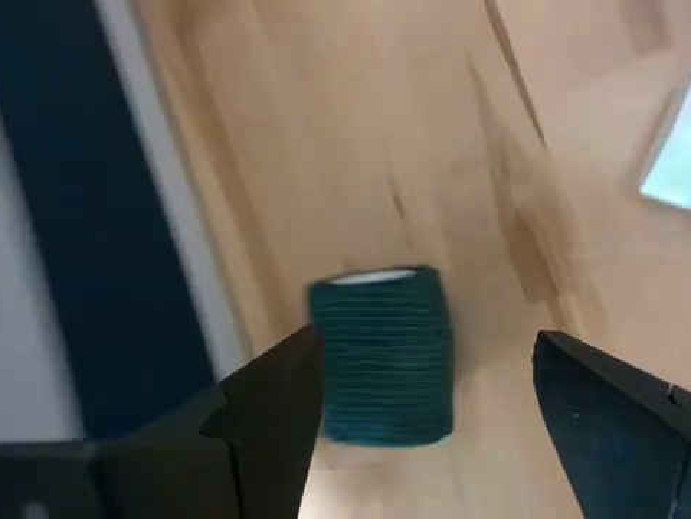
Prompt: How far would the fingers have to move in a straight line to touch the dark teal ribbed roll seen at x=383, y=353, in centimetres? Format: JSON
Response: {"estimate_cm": 4.3}

